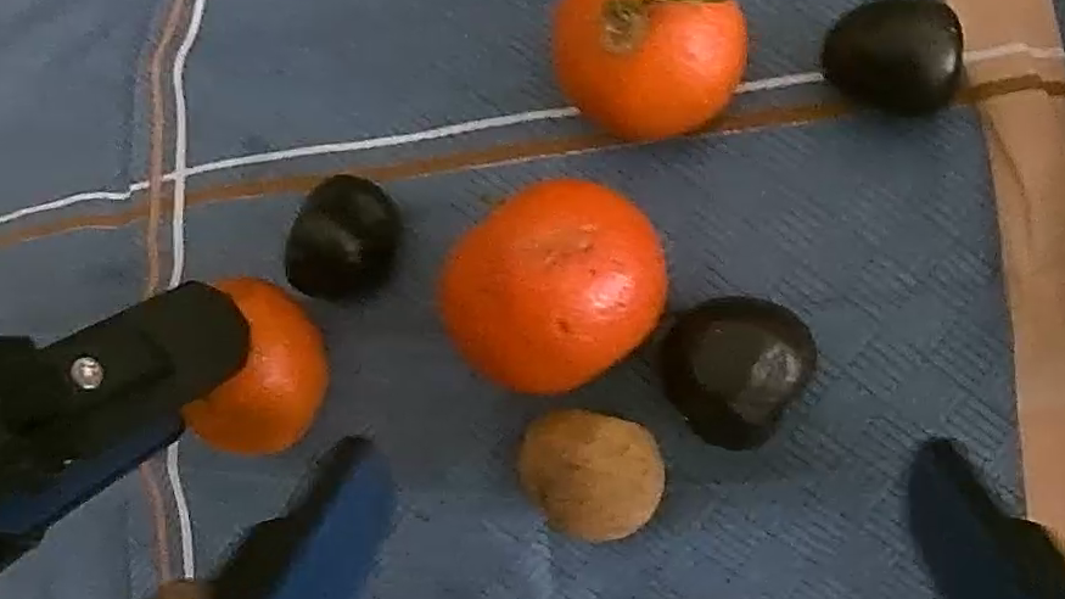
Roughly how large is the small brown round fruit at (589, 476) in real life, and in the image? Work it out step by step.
Physical size ~ 2.6 cm
Endpoints: (519, 461), (662, 492)
Size in pixels = sqrt((662 - 519)**2 + (492 - 461)**2) = 146 px
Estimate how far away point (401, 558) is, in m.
0.140
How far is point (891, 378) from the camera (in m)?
0.132
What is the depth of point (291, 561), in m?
0.077
